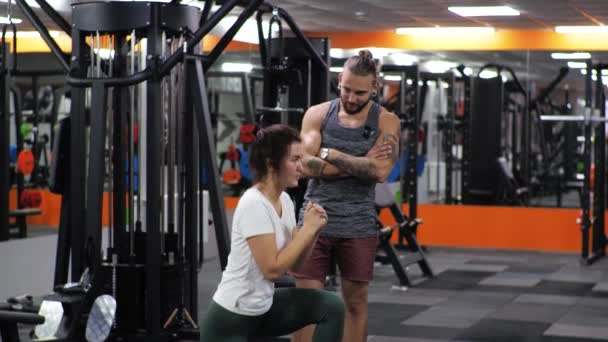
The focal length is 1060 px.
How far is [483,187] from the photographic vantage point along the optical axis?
987cm

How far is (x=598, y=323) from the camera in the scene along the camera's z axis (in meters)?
5.70

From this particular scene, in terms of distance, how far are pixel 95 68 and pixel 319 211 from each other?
212 cm

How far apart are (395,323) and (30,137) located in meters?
3.95

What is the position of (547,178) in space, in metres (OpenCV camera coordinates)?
(2.29, 0.07, 9.95)

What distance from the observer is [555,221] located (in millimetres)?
9531

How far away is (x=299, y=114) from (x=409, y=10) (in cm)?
204

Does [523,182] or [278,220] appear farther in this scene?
[523,182]

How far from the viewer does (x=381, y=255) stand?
8.18 metres

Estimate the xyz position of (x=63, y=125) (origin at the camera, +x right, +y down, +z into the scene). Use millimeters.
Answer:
(-1070, -202, 4699)

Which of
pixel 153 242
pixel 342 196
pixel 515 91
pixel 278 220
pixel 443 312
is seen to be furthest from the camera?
pixel 515 91

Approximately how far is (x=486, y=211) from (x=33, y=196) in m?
4.27

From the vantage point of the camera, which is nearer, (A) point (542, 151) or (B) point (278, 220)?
(B) point (278, 220)

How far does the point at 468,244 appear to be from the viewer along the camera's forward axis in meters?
9.81

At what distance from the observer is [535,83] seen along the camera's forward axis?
967cm

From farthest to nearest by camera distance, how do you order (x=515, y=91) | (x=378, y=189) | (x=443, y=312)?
(x=515, y=91) > (x=378, y=189) > (x=443, y=312)

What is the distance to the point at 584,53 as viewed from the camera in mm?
9484

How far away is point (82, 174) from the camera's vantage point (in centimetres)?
462

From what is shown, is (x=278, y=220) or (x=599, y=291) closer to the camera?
(x=278, y=220)

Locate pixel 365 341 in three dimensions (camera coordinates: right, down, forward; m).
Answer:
(0.21, 0.59, 3.64)

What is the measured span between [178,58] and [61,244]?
39.9 inches

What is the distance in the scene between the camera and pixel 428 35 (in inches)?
389

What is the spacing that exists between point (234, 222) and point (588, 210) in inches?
239
